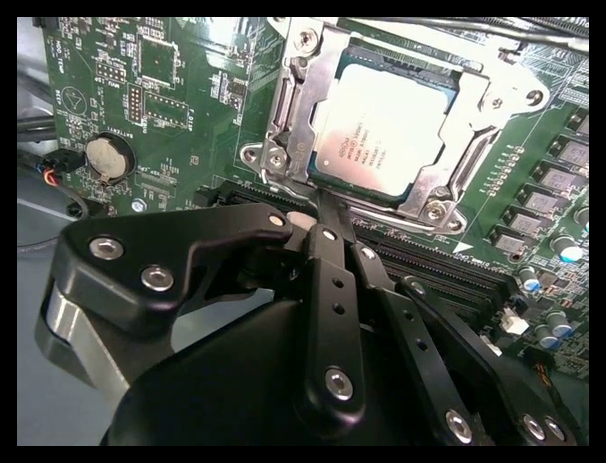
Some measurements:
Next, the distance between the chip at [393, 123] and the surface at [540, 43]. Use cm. Approximately 5.2cm.
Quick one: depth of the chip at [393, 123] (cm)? 13.1cm from the camera.
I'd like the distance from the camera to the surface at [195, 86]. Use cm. I'd estimate 14.6cm.
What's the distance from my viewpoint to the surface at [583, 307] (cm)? Roughly 16.6cm from the viewpoint.
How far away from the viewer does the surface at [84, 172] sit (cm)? About 18.1cm.
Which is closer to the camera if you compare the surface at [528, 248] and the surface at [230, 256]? The surface at [230, 256] is in front.
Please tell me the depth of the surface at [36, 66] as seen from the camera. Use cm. Depth: 17.2cm.
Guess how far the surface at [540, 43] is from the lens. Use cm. 11.5cm from the camera.
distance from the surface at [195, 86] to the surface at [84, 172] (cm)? I get 8.2cm.
